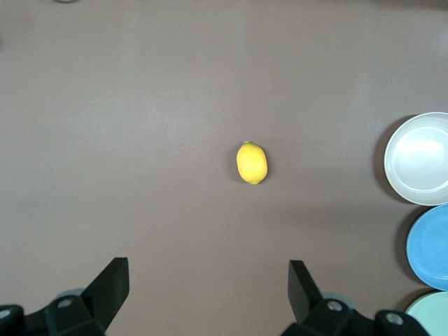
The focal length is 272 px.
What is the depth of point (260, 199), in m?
0.620
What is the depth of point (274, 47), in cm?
58.9
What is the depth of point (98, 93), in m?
0.622
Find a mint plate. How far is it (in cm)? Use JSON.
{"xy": [430, 315], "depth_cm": 60.7}
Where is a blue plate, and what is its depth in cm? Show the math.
Pixel: (430, 248)
Edges: (426, 211), (426, 284)
Apparent size = 284 − 211 = 73 px
Actual size ≈ 16.3 cm
Depth = focal length × actual size ÷ apparent size = 272 × 16.3 ÷ 73 = 60.7 cm
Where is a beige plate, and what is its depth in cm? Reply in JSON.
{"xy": [420, 157], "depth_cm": 57.8}
